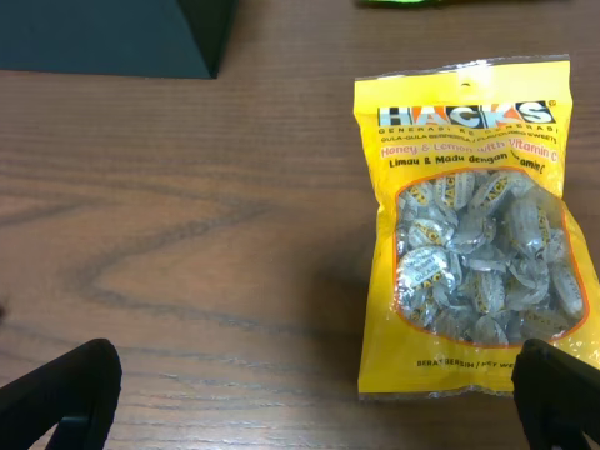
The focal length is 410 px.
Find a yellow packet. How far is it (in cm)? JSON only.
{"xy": [484, 285], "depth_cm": 17.6}
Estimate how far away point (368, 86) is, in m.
0.23
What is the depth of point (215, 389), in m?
0.19
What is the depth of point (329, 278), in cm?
21.0
